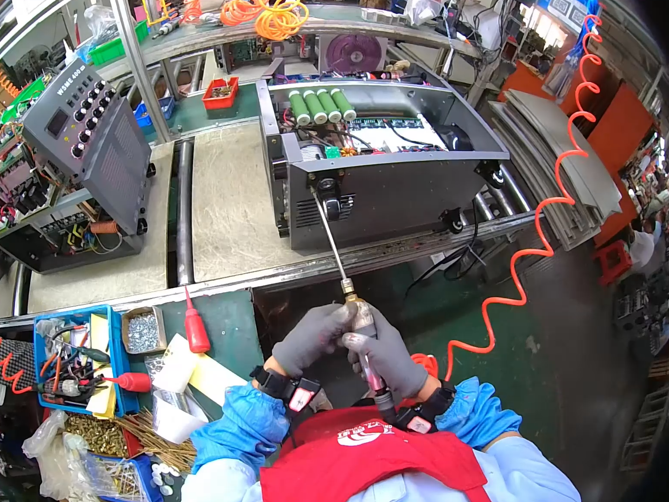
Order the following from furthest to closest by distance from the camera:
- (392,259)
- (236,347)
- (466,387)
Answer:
(392,259) → (236,347) → (466,387)

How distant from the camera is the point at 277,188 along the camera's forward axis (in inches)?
22.45

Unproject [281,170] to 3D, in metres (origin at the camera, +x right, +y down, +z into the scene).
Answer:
(-0.091, -0.142, 0.445)

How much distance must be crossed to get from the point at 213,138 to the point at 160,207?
1.094 feet

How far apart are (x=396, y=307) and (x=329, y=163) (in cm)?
124.4

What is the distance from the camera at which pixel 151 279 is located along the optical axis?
0.604m

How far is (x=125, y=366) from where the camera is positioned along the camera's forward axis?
44.3 centimetres

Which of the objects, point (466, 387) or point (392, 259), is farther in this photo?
point (392, 259)

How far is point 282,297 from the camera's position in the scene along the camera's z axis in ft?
3.555

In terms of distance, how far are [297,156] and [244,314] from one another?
37.4 centimetres

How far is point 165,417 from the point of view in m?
0.388

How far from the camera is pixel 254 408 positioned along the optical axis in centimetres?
30.9

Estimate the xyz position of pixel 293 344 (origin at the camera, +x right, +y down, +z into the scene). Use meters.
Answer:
(-0.056, 0.134, 0.360)

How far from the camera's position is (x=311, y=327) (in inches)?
14.54

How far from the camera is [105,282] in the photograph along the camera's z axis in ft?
1.843

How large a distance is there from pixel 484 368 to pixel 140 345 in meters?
1.868

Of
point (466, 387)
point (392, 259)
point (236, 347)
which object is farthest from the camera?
point (392, 259)

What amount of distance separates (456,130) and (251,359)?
0.829 meters

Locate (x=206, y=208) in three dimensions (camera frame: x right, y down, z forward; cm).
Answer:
(-37.7, -12.7, 71.7)

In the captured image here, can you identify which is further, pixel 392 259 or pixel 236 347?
pixel 392 259

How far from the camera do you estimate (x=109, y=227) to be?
1.725 feet

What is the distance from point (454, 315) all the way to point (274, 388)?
4.846ft
